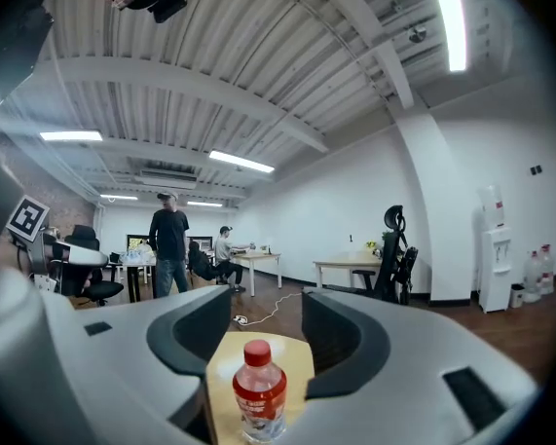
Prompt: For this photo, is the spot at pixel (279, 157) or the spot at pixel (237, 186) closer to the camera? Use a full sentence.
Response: Of the spot at pixel (279, 157) and the spot at pixel (237, 186), the lower depth value goes to the spot at pixel (279, 157).

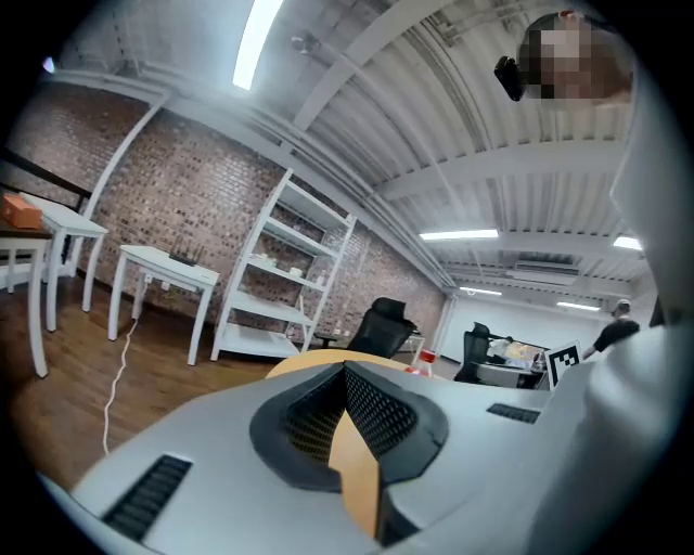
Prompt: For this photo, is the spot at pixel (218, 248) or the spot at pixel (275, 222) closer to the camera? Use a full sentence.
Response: Of the spot at pixel (218, 248) and the spot at pixel (275, 222), the lower depth value goes to the spot at pixel (275, 222).

